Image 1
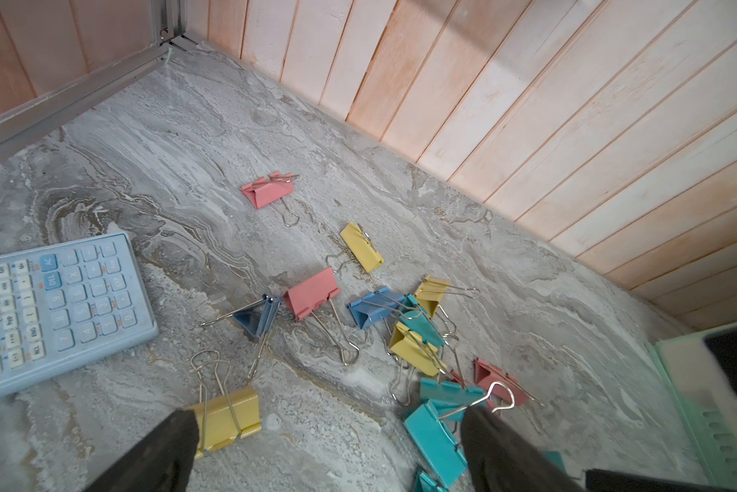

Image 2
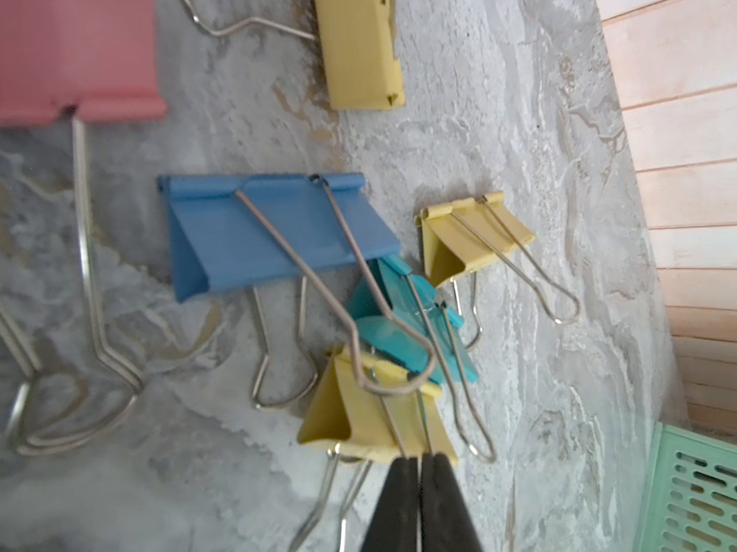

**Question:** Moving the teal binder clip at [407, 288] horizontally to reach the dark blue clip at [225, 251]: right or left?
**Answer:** Left

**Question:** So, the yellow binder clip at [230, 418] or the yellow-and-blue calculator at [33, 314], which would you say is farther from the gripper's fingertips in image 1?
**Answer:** The yellow-and-blue calculator

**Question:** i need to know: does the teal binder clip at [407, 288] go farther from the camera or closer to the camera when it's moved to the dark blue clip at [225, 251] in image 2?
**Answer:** Closer

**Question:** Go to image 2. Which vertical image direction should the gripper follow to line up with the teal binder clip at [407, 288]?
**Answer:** Up

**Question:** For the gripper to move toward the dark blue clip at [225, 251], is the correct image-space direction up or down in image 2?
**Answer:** Up

